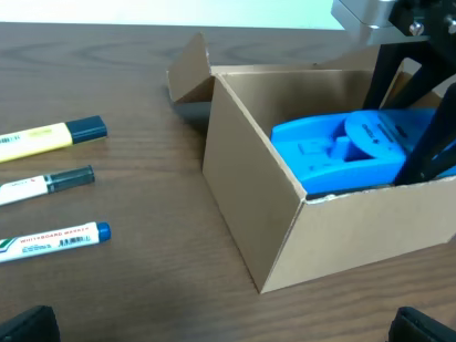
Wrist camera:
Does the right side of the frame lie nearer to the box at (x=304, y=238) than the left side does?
Yes
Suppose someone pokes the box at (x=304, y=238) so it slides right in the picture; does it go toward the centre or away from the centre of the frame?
Away from the centre
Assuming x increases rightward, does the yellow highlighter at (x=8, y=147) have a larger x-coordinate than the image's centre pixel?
No
